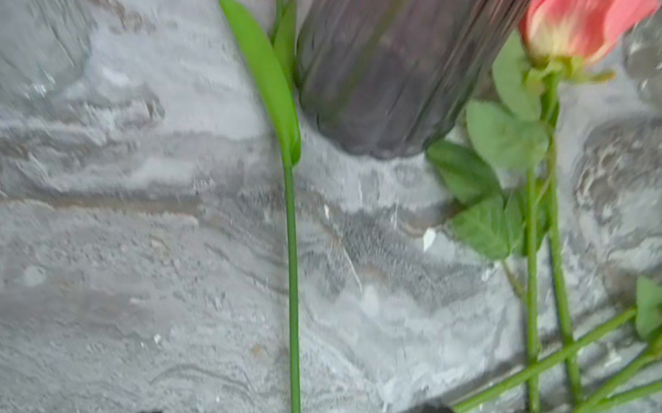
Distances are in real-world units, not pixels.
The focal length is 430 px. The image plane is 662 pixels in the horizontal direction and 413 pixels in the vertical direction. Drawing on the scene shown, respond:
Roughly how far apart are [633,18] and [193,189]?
26.6 centimetres

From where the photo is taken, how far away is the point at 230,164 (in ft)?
0.82

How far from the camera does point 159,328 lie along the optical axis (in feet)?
0.72

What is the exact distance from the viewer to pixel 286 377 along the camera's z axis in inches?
8.96

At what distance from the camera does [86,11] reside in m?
0.26

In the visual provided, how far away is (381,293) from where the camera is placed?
0.25 meters

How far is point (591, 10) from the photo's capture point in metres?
0.25

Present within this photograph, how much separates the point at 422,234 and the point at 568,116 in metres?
0.14

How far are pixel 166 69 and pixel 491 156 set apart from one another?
207 mm

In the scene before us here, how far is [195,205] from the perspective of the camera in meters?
0.24

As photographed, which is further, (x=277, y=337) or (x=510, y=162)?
(x=510, y=162)

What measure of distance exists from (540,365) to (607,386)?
0.04 metres

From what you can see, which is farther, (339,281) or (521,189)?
(521,189)

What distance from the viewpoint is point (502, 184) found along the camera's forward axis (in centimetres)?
28.2

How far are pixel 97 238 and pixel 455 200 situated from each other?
0.21 m

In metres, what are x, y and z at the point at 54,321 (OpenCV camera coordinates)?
(-0.140, 0.054, 0.211)

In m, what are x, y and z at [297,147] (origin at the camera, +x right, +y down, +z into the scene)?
(-0.020, -0.032, 0.245)

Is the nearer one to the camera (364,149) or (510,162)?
(364,149)

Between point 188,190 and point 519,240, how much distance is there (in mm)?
195

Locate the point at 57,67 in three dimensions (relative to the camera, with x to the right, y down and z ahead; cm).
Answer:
(-15.1, -7.2, 22.2)

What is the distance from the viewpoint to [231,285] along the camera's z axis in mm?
233
